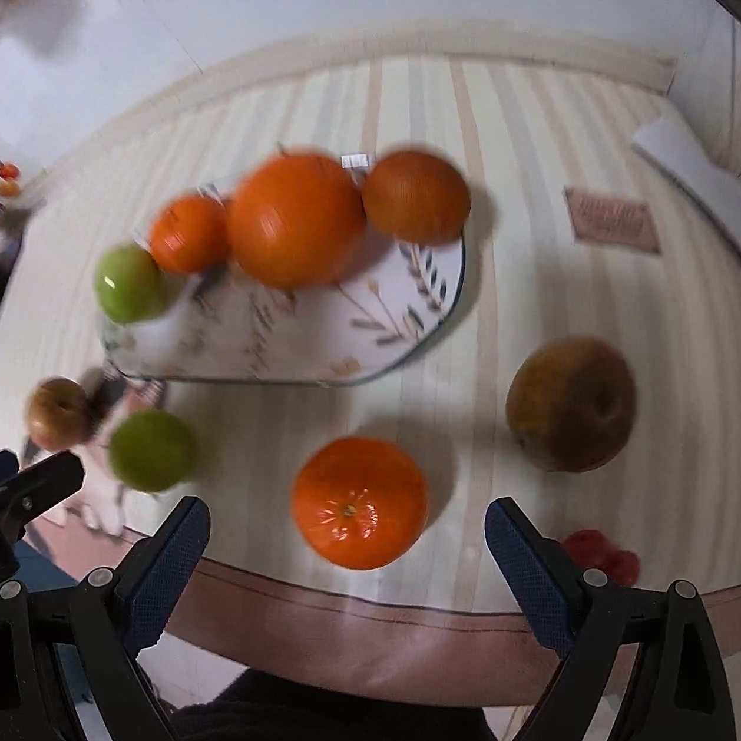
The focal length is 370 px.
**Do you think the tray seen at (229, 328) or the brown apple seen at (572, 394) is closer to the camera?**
Pretty sure it's the brown apple.

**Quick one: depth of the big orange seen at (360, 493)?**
Roughly 6 inches.

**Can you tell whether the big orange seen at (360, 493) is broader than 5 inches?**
no

